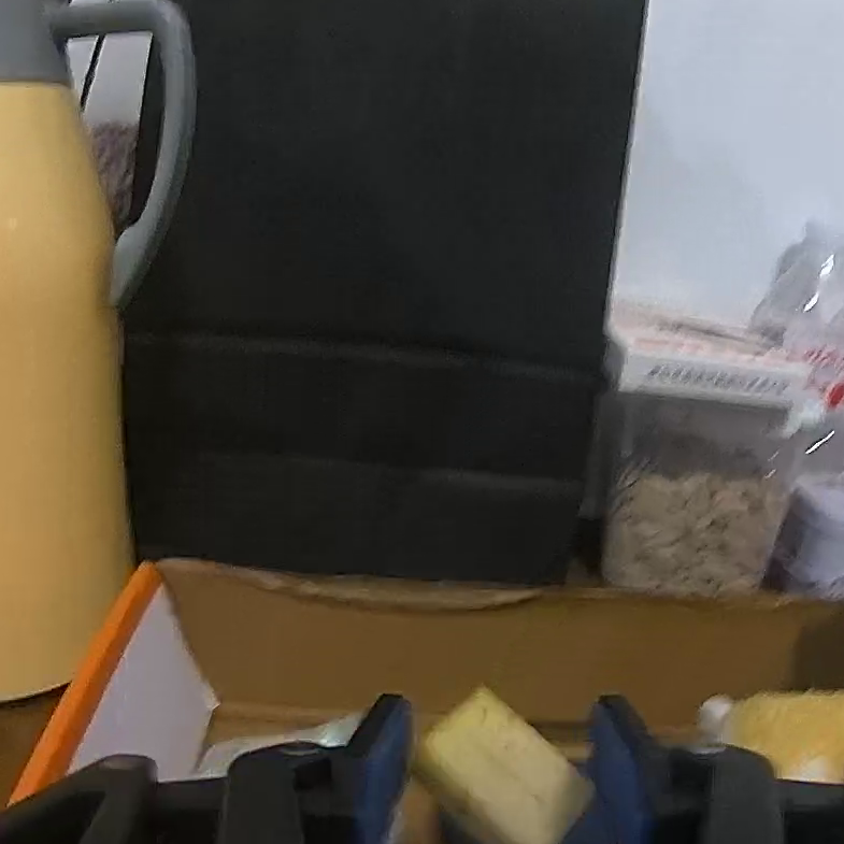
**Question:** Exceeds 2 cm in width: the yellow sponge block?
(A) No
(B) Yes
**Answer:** (B) Yes

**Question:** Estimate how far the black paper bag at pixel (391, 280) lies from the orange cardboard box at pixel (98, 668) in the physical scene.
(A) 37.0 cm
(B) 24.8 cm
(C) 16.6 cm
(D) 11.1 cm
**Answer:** (B) 24.8 cm

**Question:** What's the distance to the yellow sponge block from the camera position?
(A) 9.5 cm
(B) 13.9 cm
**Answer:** (B) 13.9 cm

